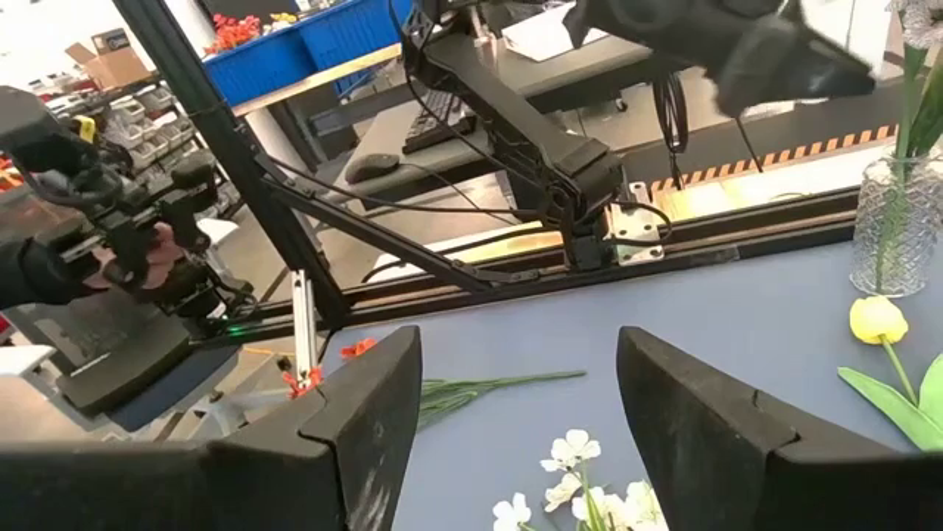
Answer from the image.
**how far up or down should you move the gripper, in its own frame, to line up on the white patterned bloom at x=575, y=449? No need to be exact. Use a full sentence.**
The up/down offset of the white patterned bloom at x=575, y=449 from the tool axis, in the end effector's frame, is 8 inches down.

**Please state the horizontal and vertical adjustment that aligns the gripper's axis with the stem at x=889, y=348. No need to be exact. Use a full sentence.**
To center the stem at x=889, y=348 on the tool axis, the gripper moves 13 inches right and 5 inches down.

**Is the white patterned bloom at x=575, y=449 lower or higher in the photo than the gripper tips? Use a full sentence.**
The white patterned bloom at x=575, y=449 is lower in the photo.

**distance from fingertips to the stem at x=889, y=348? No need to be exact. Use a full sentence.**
The distance separating the stem at x=889, y=348 from the fingertips is 16 inches.

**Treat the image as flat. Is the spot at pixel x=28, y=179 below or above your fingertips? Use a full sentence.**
The spot at pixel x=28, y=179 appears above the fingertips in the image.

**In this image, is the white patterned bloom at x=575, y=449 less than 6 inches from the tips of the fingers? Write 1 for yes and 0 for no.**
0

